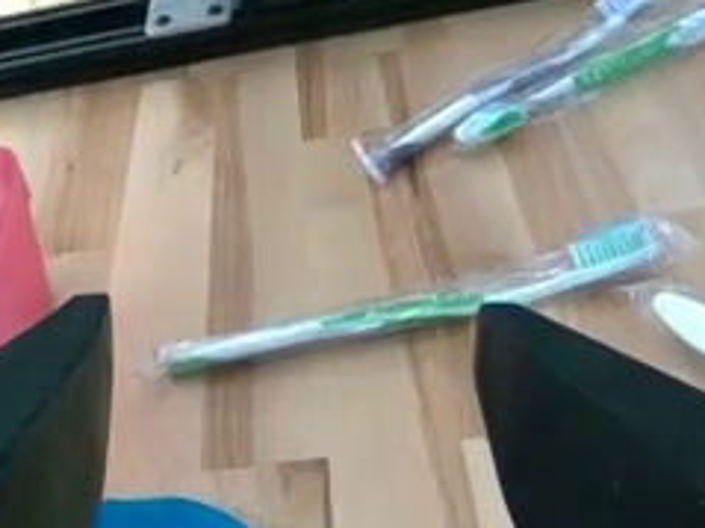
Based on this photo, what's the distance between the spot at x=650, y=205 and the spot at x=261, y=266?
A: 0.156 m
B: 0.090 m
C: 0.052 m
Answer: A
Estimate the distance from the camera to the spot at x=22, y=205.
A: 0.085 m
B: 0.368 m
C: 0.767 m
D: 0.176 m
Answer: B
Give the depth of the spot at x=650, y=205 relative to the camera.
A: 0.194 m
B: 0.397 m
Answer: B
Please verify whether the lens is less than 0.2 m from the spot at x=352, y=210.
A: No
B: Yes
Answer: A
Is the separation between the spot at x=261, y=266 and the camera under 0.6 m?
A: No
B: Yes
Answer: B
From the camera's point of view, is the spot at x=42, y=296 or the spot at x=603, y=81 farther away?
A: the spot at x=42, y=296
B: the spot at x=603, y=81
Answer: B
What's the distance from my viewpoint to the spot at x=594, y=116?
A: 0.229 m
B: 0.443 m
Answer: B
